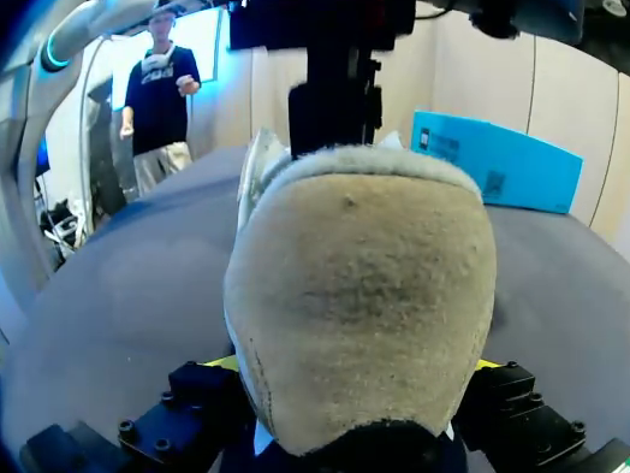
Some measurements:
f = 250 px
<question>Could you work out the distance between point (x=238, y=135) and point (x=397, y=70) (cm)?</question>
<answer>roughly 128 centimeters</answer>
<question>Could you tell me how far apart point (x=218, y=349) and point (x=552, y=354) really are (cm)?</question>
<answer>roughly 24 centimeters</answer>
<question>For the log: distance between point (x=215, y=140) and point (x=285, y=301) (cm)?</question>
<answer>roughly 216 centimeters</answer>
